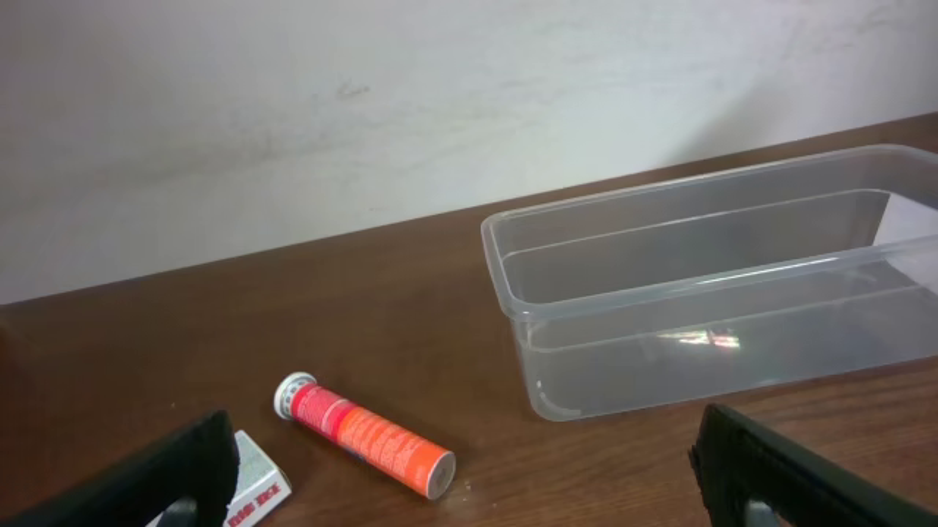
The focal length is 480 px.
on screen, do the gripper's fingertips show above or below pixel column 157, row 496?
Above.

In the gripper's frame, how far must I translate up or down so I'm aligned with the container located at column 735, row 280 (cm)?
Down by 4.4 cm.

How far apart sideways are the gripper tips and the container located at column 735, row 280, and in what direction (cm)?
Right by 13.8 cm.

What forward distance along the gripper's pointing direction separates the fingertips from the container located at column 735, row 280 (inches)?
5.8 in.

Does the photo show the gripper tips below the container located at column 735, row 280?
Yes.

